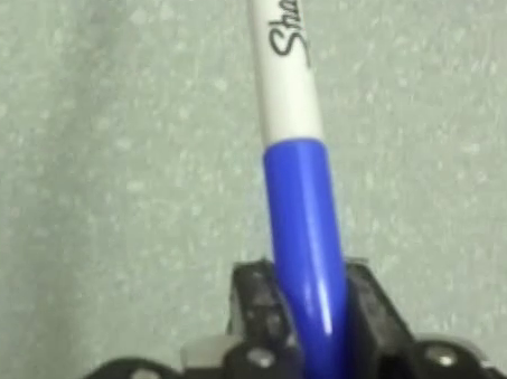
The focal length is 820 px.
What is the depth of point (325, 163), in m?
0.16
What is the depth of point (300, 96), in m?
0.16
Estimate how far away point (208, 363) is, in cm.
13.8
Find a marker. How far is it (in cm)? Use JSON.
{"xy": [296, 155], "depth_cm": 16.1}
